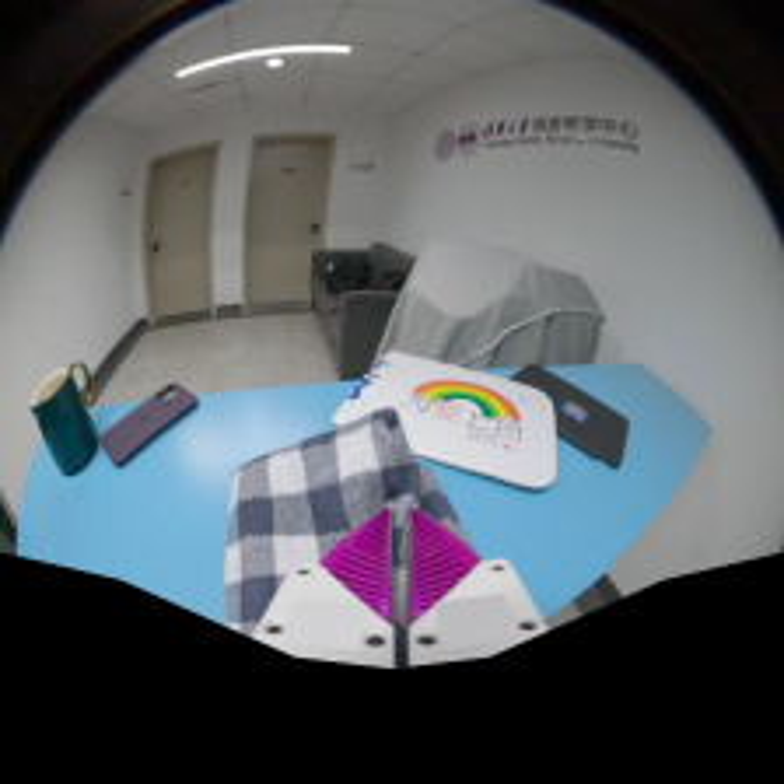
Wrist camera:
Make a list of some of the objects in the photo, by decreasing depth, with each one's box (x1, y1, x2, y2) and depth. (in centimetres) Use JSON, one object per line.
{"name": "beige door", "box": [245, 140, 332, 308], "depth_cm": 269.6}
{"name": "black bag", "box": [322, 259, 371, 294], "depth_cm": 250.7}
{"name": "beige door", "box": [147, 147, 217, 318], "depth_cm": 213.9}
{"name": "gray sofa", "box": [312, 242, 413, 378], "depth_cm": 169.1}
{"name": "gray fabric cover", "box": [378, 242, 606, 368], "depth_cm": 80.5}
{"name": "black laptop", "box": [511, 364, 630, 469], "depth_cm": 43.1}
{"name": "white drawing board", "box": [332, 350, 556, 490], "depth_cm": 40.6}
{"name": "purple smartphone", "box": [102, 385, 200, 466], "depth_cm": 29.0}

